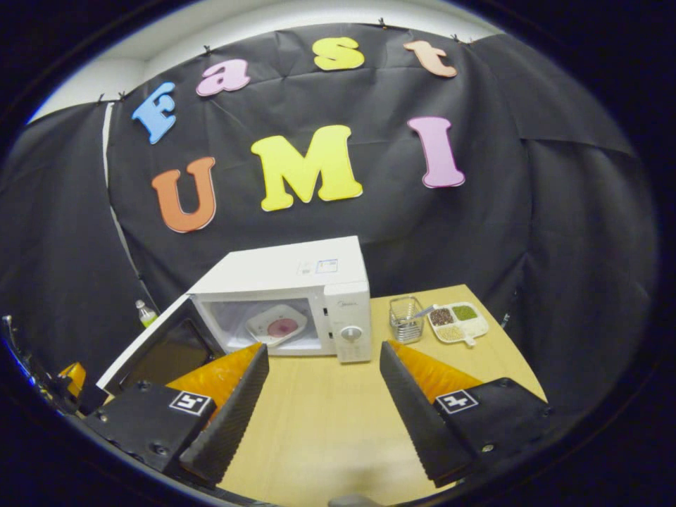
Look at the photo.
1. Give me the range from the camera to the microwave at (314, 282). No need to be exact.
Approx. 43 cm.
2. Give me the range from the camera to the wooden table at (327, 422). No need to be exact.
Approx. 32 cm.
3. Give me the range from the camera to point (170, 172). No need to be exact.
Approx. 63 cm.
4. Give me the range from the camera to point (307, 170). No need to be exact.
Approx. 72 cm.
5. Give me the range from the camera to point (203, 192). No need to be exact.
Approx. 69 cm.
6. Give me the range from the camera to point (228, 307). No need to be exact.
Approx. 56 cm.
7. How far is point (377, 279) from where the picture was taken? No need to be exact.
Approx. 85 cm.
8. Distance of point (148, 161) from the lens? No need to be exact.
Approx. 60 cm.
